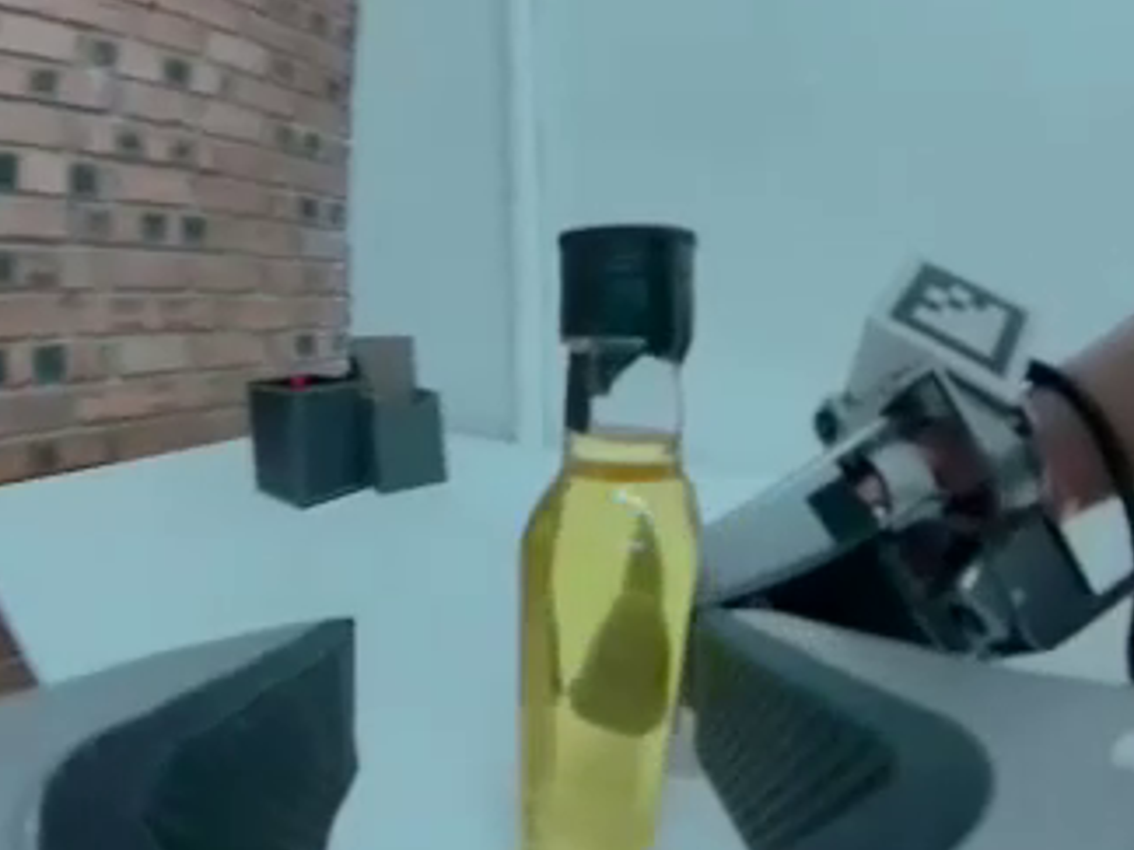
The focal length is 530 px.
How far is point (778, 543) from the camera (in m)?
0.16
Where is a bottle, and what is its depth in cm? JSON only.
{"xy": [607, 568], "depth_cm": 10.8}
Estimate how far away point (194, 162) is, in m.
0.68
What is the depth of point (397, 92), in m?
0.85
